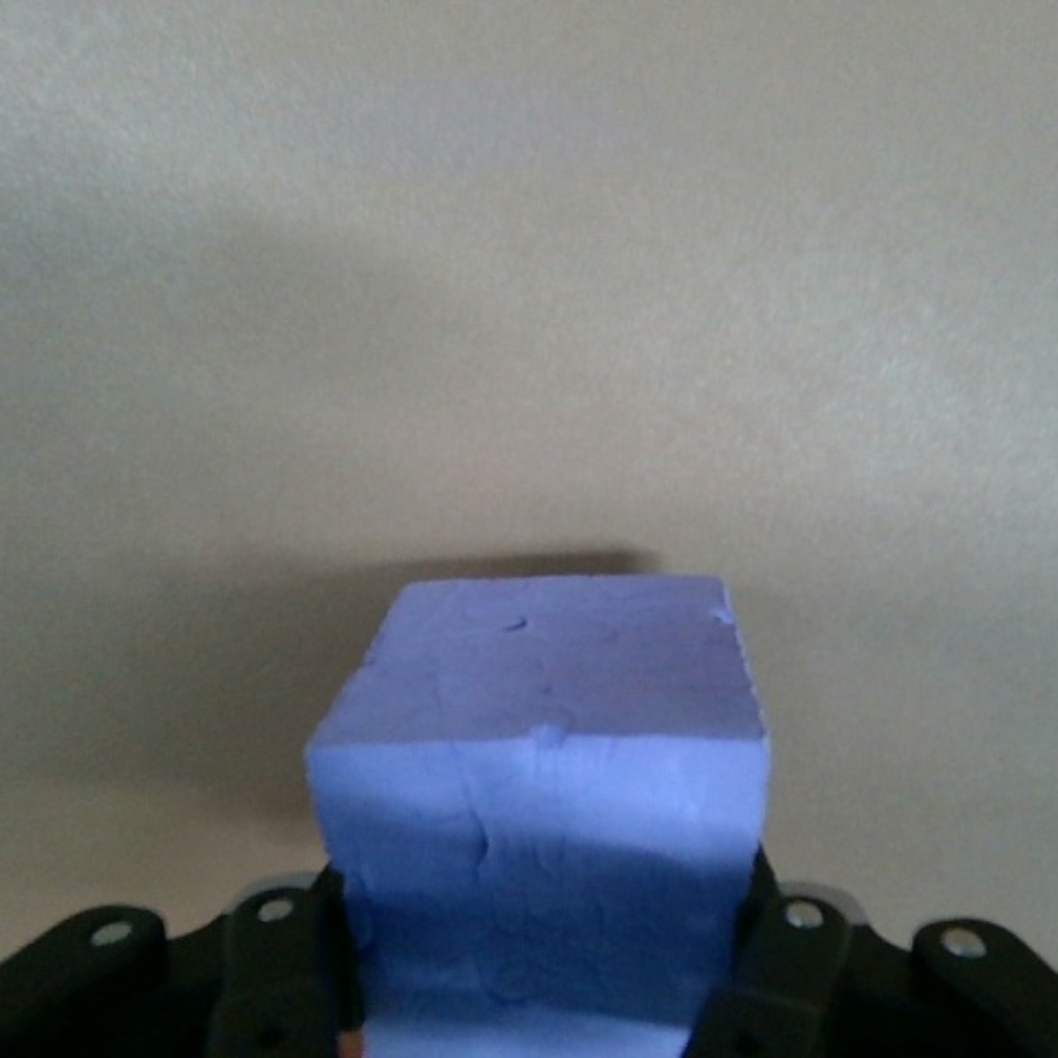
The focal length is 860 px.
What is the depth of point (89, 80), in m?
0.147
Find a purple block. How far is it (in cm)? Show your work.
Location: (543, 754)
Endpoints: (316, 800), (763, 800)
Size in pixels = 763 - 316 = 447 px
Physical size ~ 5.9 cm
Distance = focal length * physical size / size in pixels = 860 * 5.9 / 447 = 11.4 cm
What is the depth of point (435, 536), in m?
0.172
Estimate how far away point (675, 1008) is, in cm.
12.5
